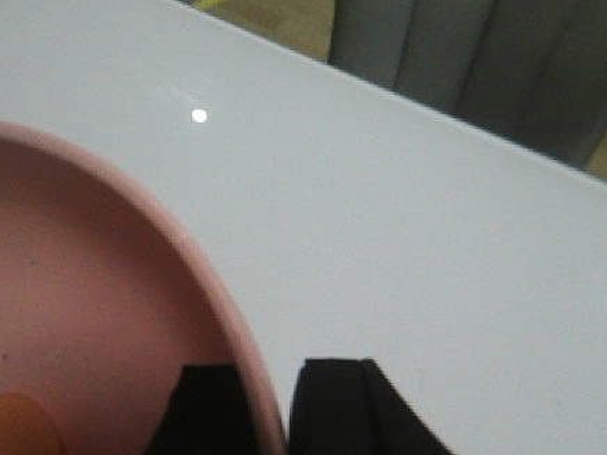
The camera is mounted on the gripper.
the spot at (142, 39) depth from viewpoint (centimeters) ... 74.6
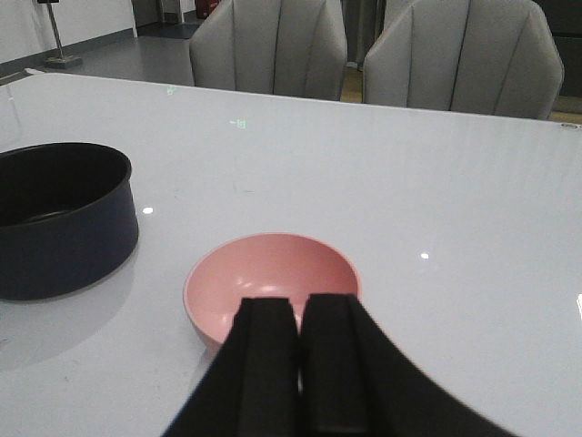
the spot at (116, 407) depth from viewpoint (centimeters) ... 32.1
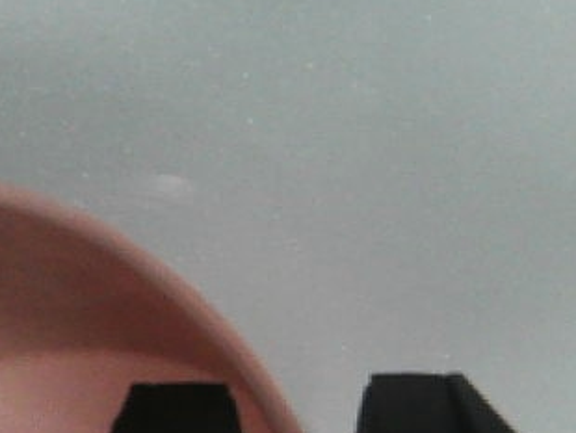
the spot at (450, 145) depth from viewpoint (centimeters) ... 17.4
